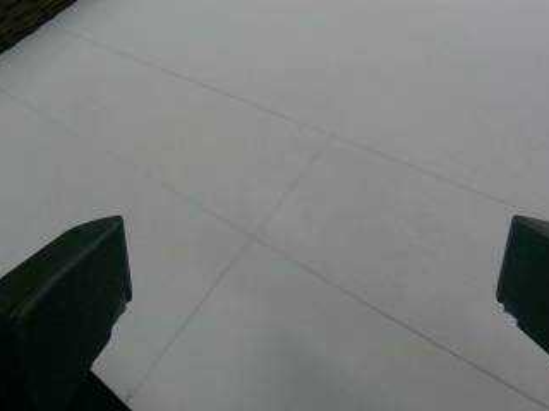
(1) What's the spatial distance between the surface at (115, 113) and the surface at (441, 353)? Round it.
Solution: 29 centimetres or so.
(2) I want to know how far the surface at (386, 351) is from the camera. Round it.
Solution: That's 18 centimetres.
(3) i need the depth for the surface at (548, 84)
Round it.
Solution: Close to 25 centimetres.
